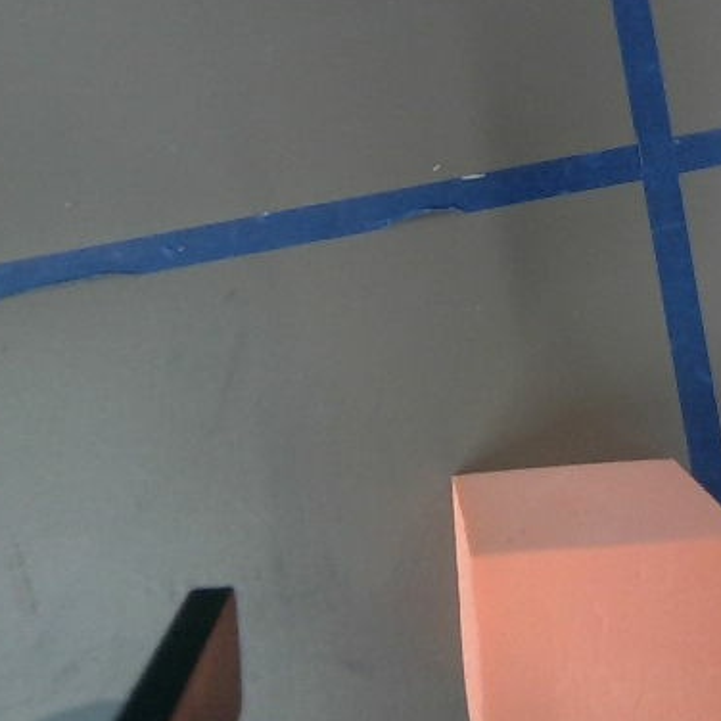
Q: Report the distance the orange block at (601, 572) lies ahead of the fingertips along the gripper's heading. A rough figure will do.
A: roughly 1 inch
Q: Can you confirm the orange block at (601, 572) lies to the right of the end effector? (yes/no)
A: yes
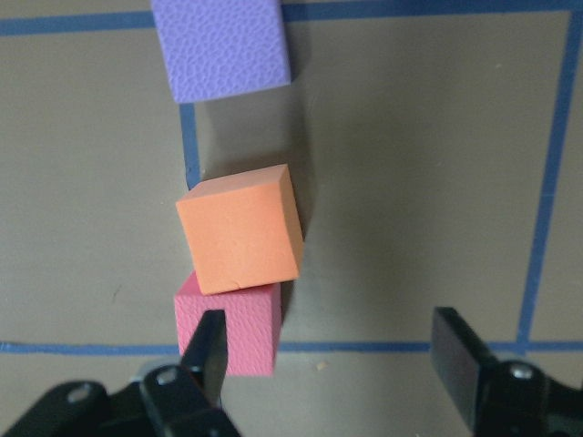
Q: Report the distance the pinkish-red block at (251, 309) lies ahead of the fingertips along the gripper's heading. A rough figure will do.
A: roughly 4 inches
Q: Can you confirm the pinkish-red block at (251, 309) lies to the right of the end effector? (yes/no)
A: no
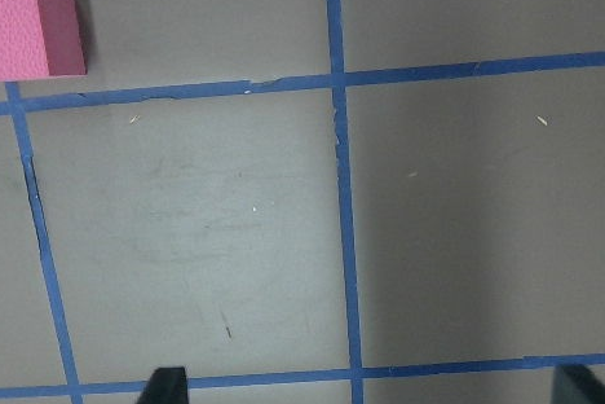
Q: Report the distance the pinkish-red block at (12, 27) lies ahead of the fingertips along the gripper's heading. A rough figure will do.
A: roughly 9 inches
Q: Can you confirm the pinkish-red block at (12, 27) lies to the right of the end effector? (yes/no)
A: no
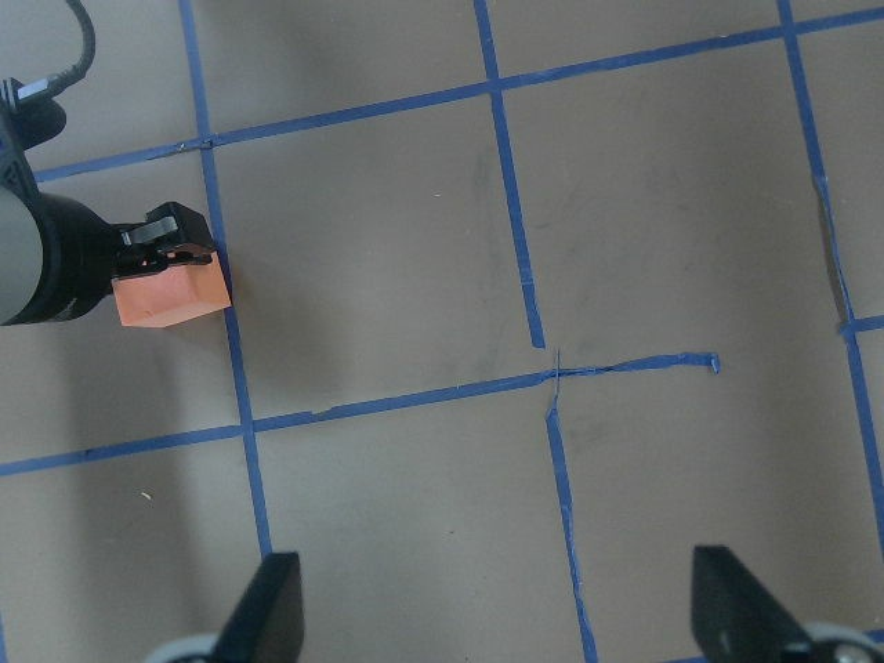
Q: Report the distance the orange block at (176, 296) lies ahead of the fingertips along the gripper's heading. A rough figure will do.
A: roughly 12 inches
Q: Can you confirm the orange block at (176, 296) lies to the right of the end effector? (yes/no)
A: no
